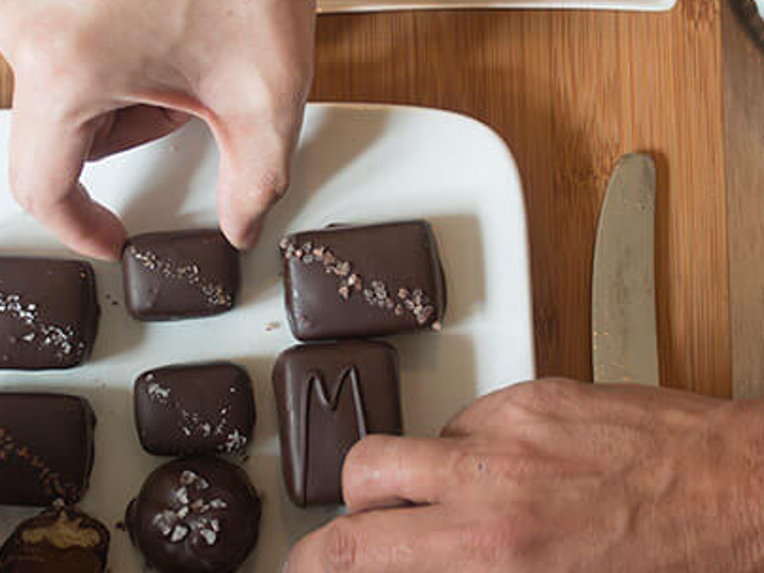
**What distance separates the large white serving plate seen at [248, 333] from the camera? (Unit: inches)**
22.4

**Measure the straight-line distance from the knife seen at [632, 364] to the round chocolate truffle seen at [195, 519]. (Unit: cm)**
14.1

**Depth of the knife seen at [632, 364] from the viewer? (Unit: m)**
0.574

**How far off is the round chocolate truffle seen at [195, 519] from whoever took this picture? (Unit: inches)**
21.3

